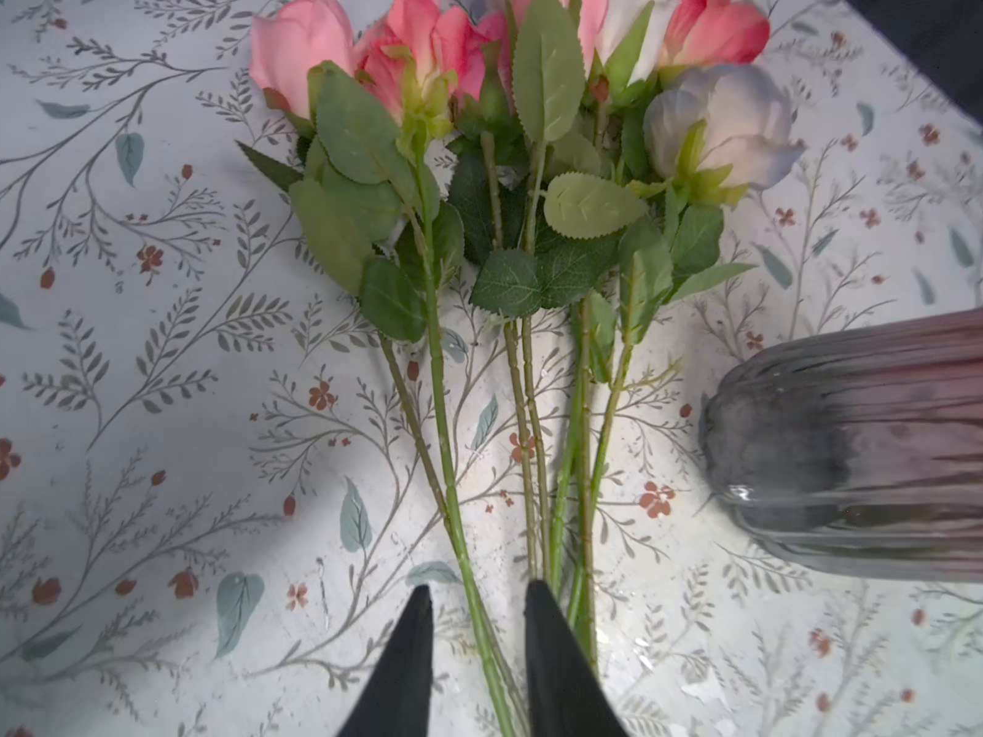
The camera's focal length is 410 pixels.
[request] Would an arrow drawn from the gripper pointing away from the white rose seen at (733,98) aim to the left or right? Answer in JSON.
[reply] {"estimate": "left"}
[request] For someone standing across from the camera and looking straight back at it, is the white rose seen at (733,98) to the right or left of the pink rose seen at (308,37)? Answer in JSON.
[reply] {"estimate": "left"}
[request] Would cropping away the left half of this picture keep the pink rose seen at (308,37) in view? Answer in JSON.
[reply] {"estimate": "no"}
